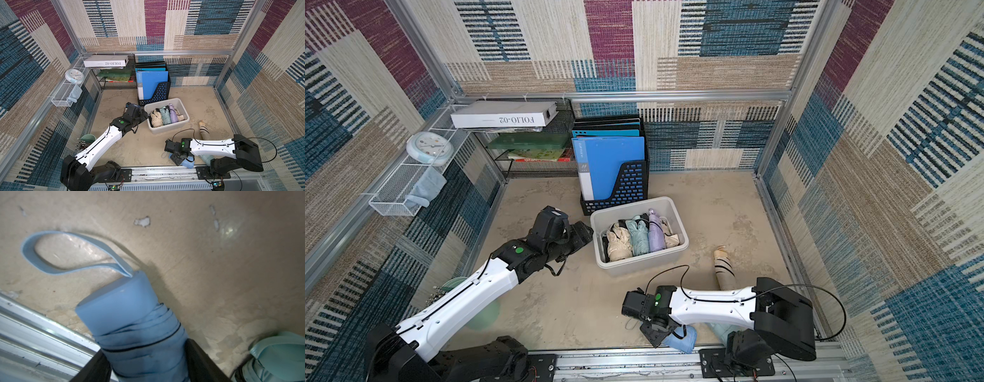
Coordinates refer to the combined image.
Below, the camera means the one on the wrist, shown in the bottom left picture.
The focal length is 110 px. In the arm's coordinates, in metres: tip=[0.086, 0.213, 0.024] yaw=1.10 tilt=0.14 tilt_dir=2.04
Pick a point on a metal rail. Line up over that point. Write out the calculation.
Metal rail: pixel (33, 323)
Spot straight below the gripper: (150, 332)
Error right in the picture ≈ -0.108 m
Error up in the picture ≈ 0.014 m
Picture right, in the arm's axes = (cos(yaw), sin(yaw)) = (cos(1.10), sin(1.10)) = (0.454, 0.891)
Picture up, in the arm's axes = (-sin(yaw), cos(yaw)) = (-0.891, 0.454)
Move = error right × picture right + error up × picture up = -0.108 × (0.454, 0.891) + 0.014 × (-0.891, 0.454) = (-0.062, -0.090) m
New position = tip + move = (0.086, 0.213) + (-0.062, -0.090) = (0.024, 0.123) m
Length of the move = √((-0.062)² + (-0.090)²) = 0.109 m
Already lined up (within 0.02 m)? 0.109 ≥ 0.02, so no
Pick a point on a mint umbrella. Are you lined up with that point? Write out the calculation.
Mint umbrella: pixel (272, 356)
Spot straight below the gripper: (150, 332)
Error right in the picture ≈ 0.123 m
Error up in the picture ≈ -0.018 m
Picture right, in the arm's axes = (cos(yaw), sin(yaw)) = (cos(1.10), sin(1.10)) = (0.454, 0.891)
Picture up, in the arm's axes = (-sin(yaw), cos(yaw)) = (-0.891, 0.454)
Move = error right × picture right + error up × picture up = 0.123 × (0.454, 0.891) + (-0.018) × (-0.891, 0.454) = (0.072, 0.101) m
New position = tip + move = (0.086, 0.213) + (0.072, 0.101) = (0.158, 0.314) m
Length of the move = √(0.072² + 0.101²) = 0.124 m
Lined up (within 0.02 m)? 0.124 ≥ 0.02, so no
